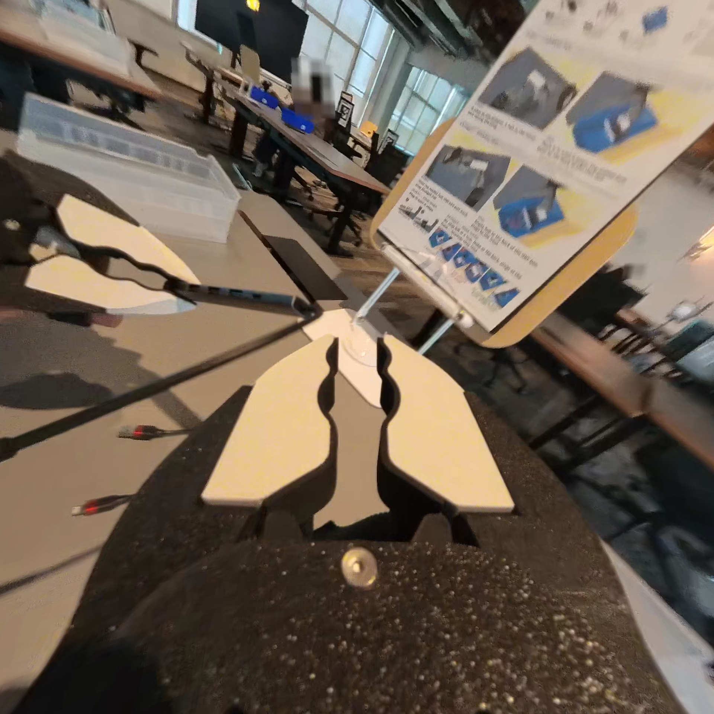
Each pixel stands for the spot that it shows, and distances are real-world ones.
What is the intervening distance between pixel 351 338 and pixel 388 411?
446 mm

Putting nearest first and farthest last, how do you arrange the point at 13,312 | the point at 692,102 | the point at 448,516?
1. the point at 448,516
2. the point at 13,312
3. the point at 692,102

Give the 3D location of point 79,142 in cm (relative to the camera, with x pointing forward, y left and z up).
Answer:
(53.9, 50.0, 38.6)

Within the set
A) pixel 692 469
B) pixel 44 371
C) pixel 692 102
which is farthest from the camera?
pixel 692 469

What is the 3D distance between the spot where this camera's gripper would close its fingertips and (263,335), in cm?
35.5

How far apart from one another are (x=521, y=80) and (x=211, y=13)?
6499 millimetres

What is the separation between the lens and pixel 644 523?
1.59 meters

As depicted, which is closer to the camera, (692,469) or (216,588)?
(216,588)

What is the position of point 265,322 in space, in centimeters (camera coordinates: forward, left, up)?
(48.9, 15.0, 5.6)

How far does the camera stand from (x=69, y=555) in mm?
212

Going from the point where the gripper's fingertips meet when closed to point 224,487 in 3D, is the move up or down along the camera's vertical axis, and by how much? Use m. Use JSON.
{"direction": "down", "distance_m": 0.037}

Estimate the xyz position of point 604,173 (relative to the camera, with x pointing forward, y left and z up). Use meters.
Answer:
(0.359, -0.297, 0.220)

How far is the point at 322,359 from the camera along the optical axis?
0.11m

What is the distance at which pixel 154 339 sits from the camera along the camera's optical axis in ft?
1.22

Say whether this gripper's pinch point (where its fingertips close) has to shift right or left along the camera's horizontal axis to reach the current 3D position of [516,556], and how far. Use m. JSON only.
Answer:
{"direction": "right", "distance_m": 0.029}

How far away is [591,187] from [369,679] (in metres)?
0.50

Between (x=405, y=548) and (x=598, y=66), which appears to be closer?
(x=405, y=548)

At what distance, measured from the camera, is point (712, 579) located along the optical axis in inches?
73.16

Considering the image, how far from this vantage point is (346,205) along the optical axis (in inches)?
103.96

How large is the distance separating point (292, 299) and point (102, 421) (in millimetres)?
247

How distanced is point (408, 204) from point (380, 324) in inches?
9.49

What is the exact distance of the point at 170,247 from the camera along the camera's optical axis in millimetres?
523

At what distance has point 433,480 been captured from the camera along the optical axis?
2.70 inches

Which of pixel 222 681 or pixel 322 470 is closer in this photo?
pixel 222 681

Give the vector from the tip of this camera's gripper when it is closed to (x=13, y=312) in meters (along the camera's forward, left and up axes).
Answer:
(0.088, 0.268, 0.026)

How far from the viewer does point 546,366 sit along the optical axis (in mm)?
1487
